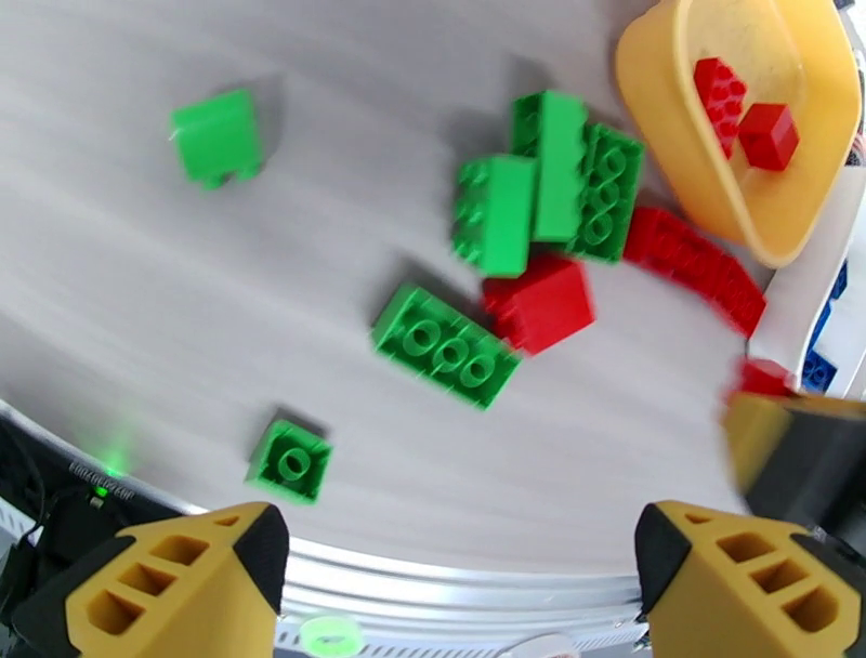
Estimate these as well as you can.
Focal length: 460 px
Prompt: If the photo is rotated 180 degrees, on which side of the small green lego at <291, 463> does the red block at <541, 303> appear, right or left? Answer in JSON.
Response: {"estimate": "left"}

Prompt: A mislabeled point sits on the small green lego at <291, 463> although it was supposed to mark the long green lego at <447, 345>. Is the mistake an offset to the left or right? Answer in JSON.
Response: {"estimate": "left"}

